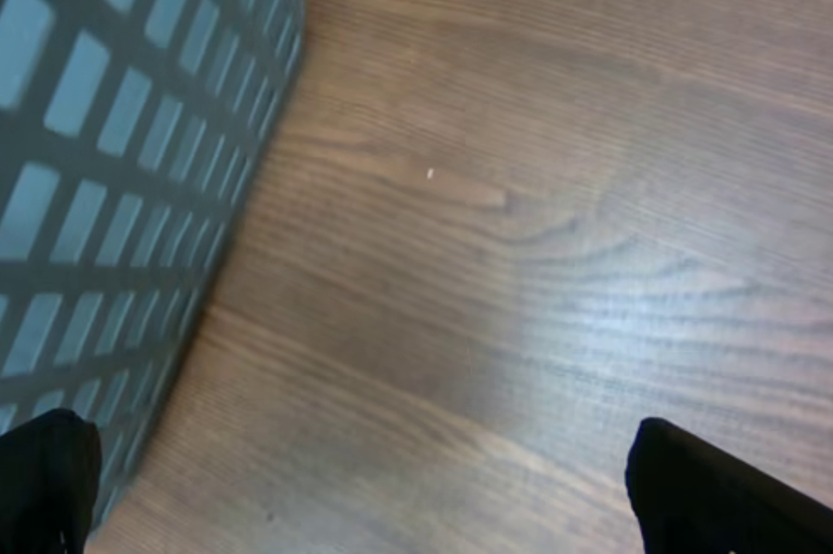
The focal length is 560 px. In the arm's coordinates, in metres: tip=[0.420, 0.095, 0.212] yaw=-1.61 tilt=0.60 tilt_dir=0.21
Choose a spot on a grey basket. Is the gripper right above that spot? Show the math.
Grey basket: pixel (45, 123)
Where the gripper would land: (420, 358)
Offset right in the image ≈ -0.085 m
Offset up in the image ≈ 0.070 m
Image right, in the arm's axes = (cos(yaw), sin(yaw)) = (cos(-1.61), sin(-1.61)) = (-0.039, -0.999)
Image up, in the arm's axes = (-sin(yaw), cos(yaw)) = (0.999, -0.039)
Move = offset right × image right + offset up × image up = -0.085 × (-0.039, -0.999) + 0.070 × (0.999, -0.039) = (0.073, 0.082) m
Target = tip + move = (0.420, 0.095) + (0.073, 0.082) = (0.493, 0.177) m
Distance to move = √(0.073² + 0.082²) = 0.110 m
Lined up (within 0.02 m)? 0.110 ≥ 0.02, so no
